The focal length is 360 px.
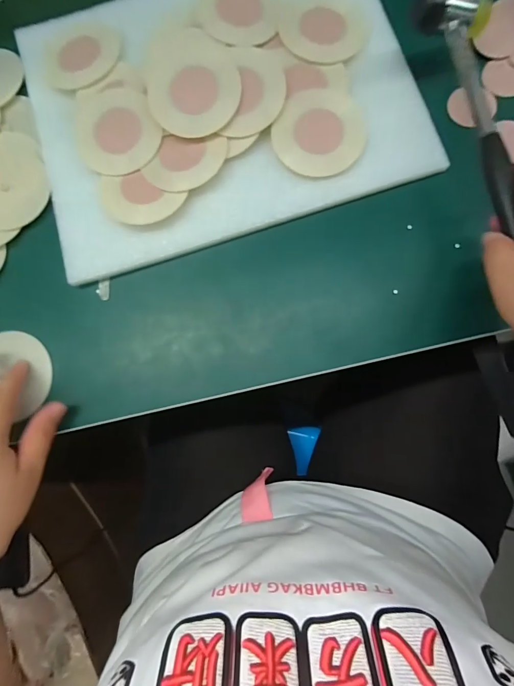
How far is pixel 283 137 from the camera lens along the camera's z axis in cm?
33.6

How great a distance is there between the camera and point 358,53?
34.2 cm

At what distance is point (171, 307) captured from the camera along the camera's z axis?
341 millimetres

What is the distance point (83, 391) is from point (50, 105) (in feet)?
0.95

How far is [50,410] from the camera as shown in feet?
1.03

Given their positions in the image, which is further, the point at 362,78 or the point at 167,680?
the point at 362,78

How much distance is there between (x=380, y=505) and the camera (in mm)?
393

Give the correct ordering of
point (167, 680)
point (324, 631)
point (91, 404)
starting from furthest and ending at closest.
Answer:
point (91, 404), point (324, 631), point (167, 680)

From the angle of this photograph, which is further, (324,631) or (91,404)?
(91,404)

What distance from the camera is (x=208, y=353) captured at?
0.33 meters

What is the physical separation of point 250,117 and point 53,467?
627mm

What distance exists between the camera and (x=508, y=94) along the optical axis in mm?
345

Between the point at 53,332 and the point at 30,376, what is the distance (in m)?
0.05

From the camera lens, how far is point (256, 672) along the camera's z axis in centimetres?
19.9

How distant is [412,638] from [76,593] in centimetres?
45.0

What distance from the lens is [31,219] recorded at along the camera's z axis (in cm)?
35.7

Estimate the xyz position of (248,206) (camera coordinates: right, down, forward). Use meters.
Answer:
(-0.008, -0.129, 0.336)

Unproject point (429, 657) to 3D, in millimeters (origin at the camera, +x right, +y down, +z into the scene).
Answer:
(95, 172, 195)

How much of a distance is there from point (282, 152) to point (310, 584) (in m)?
0.36

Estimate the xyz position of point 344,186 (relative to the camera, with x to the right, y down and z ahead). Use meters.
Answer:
(0.082, -0.147, 0.334)

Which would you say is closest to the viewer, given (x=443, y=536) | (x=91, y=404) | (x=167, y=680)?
(x=167, y=680)

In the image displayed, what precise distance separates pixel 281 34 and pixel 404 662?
1.645 ft
